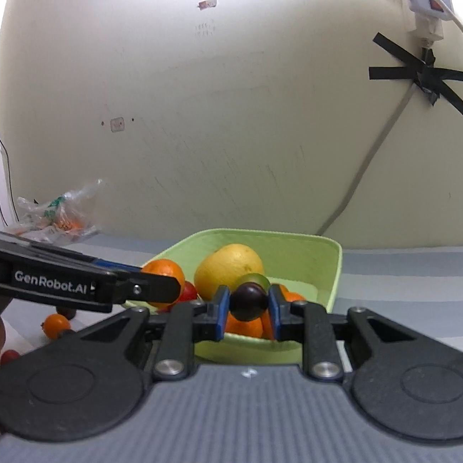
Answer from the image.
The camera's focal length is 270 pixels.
If a spotlight sweeping sideways lit the small orange fruit at column 56, row 325 first and then the held orange at column 165, row 266, which way was it moving, left or right? Return JSON.
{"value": "right"}
Is the strip of image to the left of the black tape cross wider than the strip to its right? Return JSON.
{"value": "yes"}
After spinning the image half a turn, is the black tape cross on the left-hand side? Return JSON.
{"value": "yes"}
Would moving the small orange fruit at column 56, row 325 rightward in the camera view bring it horizontally closer to the held orange at column 165, row 266? Return JSON.
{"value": "yes"}
Looking from the bottom of the picture upward, is the dark plum seen later than the black tape cross? Return JSON.
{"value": "no"}
